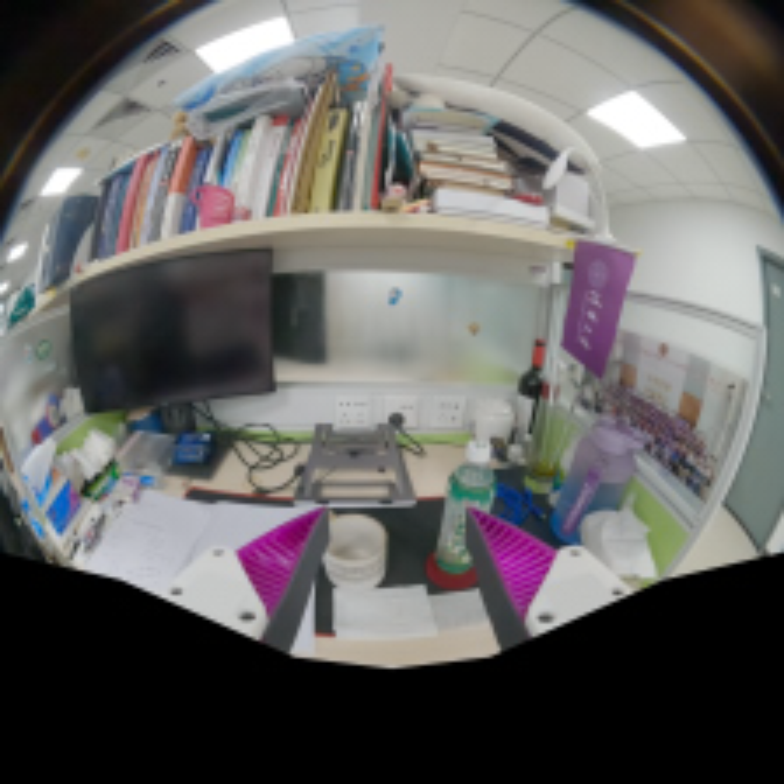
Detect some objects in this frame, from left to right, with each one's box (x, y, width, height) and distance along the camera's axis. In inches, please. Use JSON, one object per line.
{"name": "black monitor", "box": [70, 248, 206, 165], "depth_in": 20.8}
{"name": "pink cup", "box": [189, 186, 45, 42], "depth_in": 14.0}
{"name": "book", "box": [234, 116, 39, 104], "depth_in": 13.4}
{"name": "book", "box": [252, 116, 38, 104], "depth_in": 14.1}
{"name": "book", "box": [308, 108, 38, 106], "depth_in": 14.8}
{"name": "white paper sheet", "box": [332, 584, 106, 56], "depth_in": 12.9}
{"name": "book", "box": [336, 102, 28, 108], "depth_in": 16.6}
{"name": "green plastic bottle", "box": [427, 441, 67, 147], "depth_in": 12.9}
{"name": "white paper sheet", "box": [430, 588, 60, 46], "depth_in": 12.9}
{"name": "wine bottle", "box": [518, 340, 28, 101], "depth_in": 26.0}
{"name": "purple pennant flag", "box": [560, 242, 74, 136], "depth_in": 13.6}

